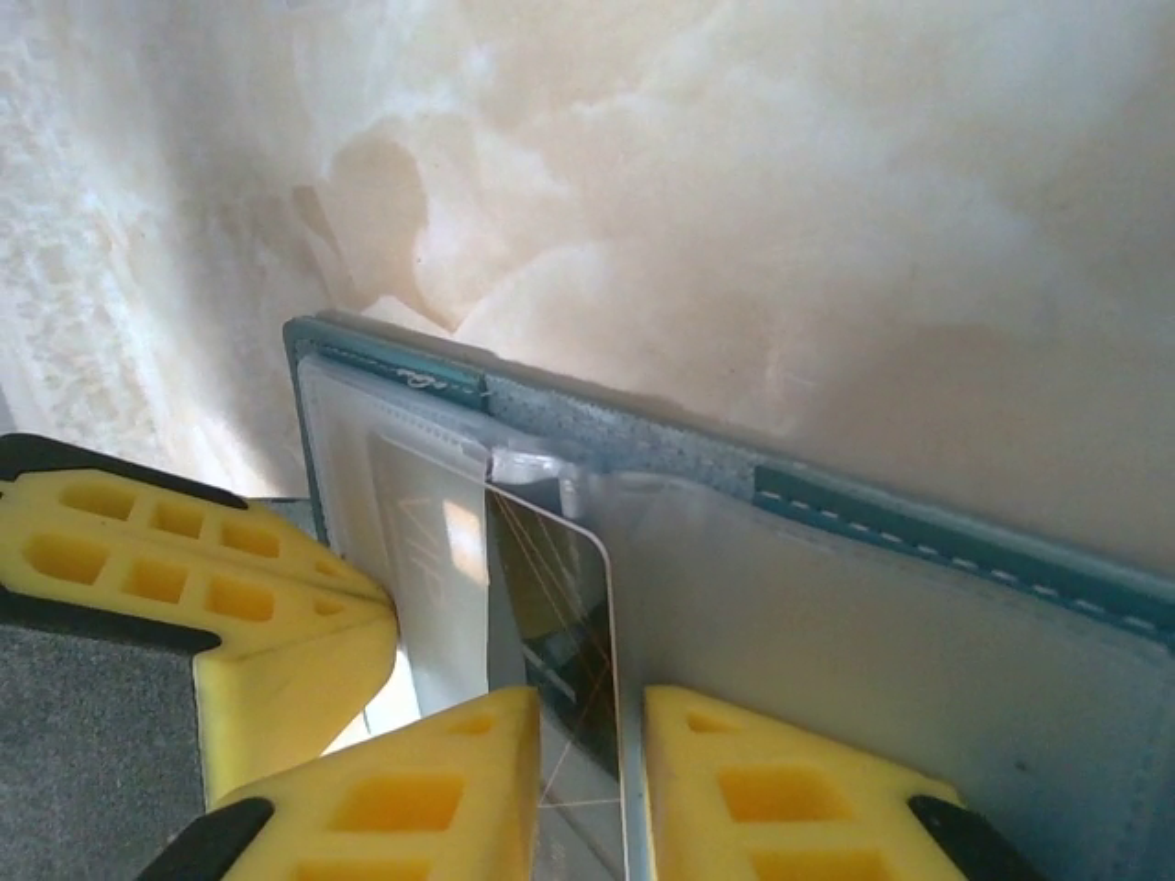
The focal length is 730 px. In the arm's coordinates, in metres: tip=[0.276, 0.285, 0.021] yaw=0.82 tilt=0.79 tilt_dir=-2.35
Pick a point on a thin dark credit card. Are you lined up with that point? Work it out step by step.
Thin dark credit card: at (553, 608)
Going straight down, the gripper lands at: (598, 717)
Gap right in the picture ≈ -0.008 m
Gap up in the picture ≈ 0.013 m
Picture right, in the arm's axes = (cos(yaw), sin(yaw)) = (cos(0.82), sin(0.82)) = (0.682, 0.731)
Picture up, in the arm's axes = (-sin(yaw), cos(yaw)) = (-0.731, 0.682)
Move = gap right × picture right + gap up × picture up = -0.008 × (0.682, 0.731) + 0.013 × (-0.731, 0.682) = (-0.015, 0.003) m
Target = tip + move = (0.276, 0.285) + (-0.015, 0.003) = (0.261, 0.288) m
Length of the move = √((-0.015)² + 0.003²) = 0.015 m
Lined up (within 0.02 m)? 0.015 < 0.02, so yes
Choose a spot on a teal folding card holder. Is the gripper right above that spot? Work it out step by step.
Teal folding card holder: at (918, 533)
Going straight down, the gripper lands at: (598, 717)
Gap right in the picture ≈ 0.032 m
Gap up in the picture ≈ 0.039 m
Picture right, in the arm's axes = (cos(yaw), sin(yaw)) = (cos(0.82), sin(0.82)) = (0.682, 0.731)
Picture up, in the arm's axes = (-sin(yaw), cos(yaw)) = (-0.731, 0.682)
Move = gap right × picture right + gap up × picture up = 0.032 × (0.682, 0.731) + 0.039 × (-0.731, 0.682) = (-0.007, 0.050) m
Target = tip + move = (0.276, 0.285) + (-0.007, 0.050) = (0.269, 0.335) m
Length of the move = √((-0.007)² + 0.050²) = 0.050 m
Lined up (within 0.02 m)? 0.050 ≥ 0.02, so no
